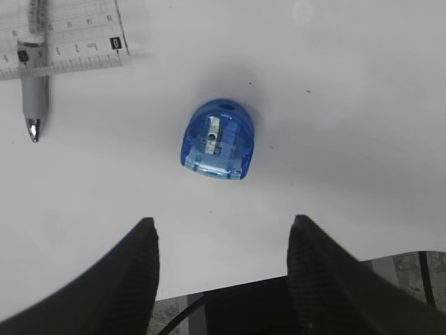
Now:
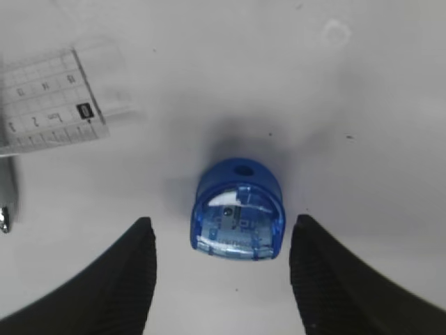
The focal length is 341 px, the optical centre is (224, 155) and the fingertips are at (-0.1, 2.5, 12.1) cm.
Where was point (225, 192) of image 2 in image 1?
[211, 120]
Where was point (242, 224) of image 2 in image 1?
[221, 149]
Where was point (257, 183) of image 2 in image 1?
[236, 115]
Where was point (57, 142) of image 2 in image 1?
[90, 66]
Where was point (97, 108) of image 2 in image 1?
[125, 42]
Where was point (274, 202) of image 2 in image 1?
[247, 133]
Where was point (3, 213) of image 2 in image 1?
[36, 124]
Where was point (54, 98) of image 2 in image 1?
[94, 31]
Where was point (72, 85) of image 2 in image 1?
[109, 23]
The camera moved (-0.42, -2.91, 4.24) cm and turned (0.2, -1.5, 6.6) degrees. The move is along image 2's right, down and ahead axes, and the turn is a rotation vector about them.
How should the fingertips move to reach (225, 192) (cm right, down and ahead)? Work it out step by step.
Same point in image 1: (211, 120)
Lens distortion: small
With the camera's turn undone = (211, 120) rotated by (-0.2, 1.5, -6.6) degrees = (216, 122)
Disparity in y = 122 − 192 = -70 px
Pixels from centre = 122 − 155 = -33 px
Depth = (focal length × move down − pixels from centre × move ahead) / disparity = (341 × (-2.91) − (-33) × 4.24) / (-70) = (-992.31 − (-139.92)) / (-70) = -852.39 / (-70) = 12.2 cm
Right of the camera = (x − centre x) × depth / focal length = (225 − 224) × 12.2 / 341 = 0.0 cm
Down from the camera = (y − centre y) × depth / focal length = (192 − 155) × 12.2 / 341 = 1.3 cm
From the fingertips = (right, down, depth) − fingertips = (0.0, 1.3, 12.2) − (-0.1, 2.5, 12.1) = (0.1, -1.2, 0.1) cm
If I closed now, would that point be between the fingertips? maybe
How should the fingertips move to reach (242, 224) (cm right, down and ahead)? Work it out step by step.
Same point in image 1: (221, 149)
Lens distortion: small
With the camera's turn undone = (221, 149) rotated by (-0.2, 1.5, -6.6) degrees = (229, 150)
Disparity in y = 150 − 224 = -74 px
Pixels from centre = 150 − 155 = -5 px
Depth = (focal length × move down − pixels from centre × move ahead) / disparity = (341 × (-2.91) − (-5) × 4.24) / (-74) = (-992.31 − (-21.2)) / (-74) = -971.11 / (-74) = 13.1 cm
Right of the camera = (x − centre x) × depth / focal length = (242 − 224) × 13.1 / 341 = 0.7 cm
Down from the camera = (y − centre y) × depth / focal length = (224 − 155) × 13.1 / 341 = 2.7 cm
From the fingertips = (right, down, depth) − fingertips = (0.7, 2.7, 13.1) − (-0.1, 2.5, 12.1) = (0.8, 0.2, 1.0) cm
If I closed now, would that point be between the fingertips? maybe
